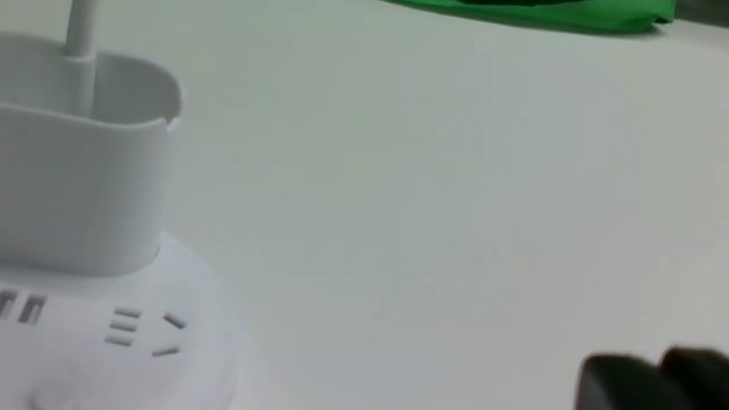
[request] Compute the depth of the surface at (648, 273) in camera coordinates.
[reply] About 0.405 m.
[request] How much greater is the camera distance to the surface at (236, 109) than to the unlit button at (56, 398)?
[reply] About 0.173 m.
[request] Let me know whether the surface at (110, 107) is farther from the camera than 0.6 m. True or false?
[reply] False.
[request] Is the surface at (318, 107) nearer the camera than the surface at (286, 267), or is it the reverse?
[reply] The surface at (286, 267).
